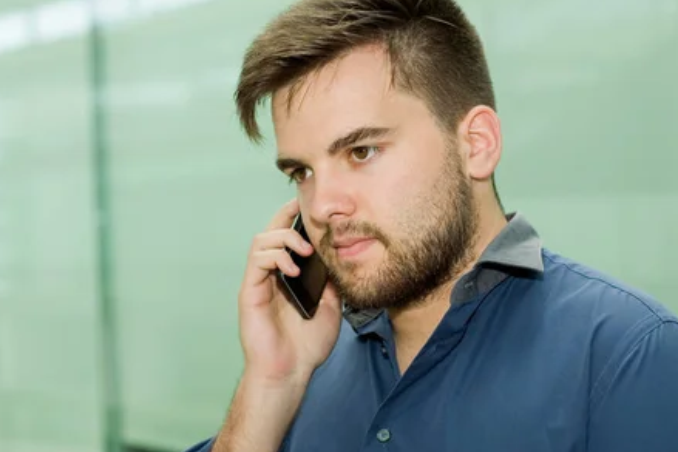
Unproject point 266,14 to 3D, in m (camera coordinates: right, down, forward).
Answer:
(-0.26, -0.75, 3.39)

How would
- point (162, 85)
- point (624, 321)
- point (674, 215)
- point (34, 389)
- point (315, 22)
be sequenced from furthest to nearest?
1. point (34, 389)
2. point (162, 85)
3. point (674, 215)
4. point (315, 22)
5. point (624, 321)

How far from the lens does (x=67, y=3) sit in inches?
170

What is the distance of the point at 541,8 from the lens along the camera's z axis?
258 centimetres

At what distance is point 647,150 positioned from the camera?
93.7 inches

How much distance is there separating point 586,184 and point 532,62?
0.38 metres

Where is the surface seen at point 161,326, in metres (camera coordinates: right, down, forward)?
(-0.73, 0.41, 3.91)

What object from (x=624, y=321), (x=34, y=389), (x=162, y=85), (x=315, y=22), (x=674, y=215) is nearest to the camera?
(x=624, y=321)

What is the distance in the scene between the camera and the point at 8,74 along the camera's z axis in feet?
15.5

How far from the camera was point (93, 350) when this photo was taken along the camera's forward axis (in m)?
4.26

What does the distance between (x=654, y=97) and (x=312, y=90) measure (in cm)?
133

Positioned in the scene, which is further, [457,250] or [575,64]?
[575,64]

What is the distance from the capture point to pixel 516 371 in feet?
3.99

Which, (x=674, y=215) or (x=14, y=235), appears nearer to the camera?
(x=674, y=215)

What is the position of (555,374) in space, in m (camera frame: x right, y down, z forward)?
(0.27, 0.18, 1.17)

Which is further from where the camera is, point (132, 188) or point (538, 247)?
point (132, 188)

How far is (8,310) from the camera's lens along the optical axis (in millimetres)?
4801

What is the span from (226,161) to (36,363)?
68.8 inches

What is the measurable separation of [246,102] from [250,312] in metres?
0.37

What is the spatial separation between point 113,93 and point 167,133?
0.42m

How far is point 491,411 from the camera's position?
3.97 ft

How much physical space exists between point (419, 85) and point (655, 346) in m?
0.51

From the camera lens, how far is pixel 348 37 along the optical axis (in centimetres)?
136
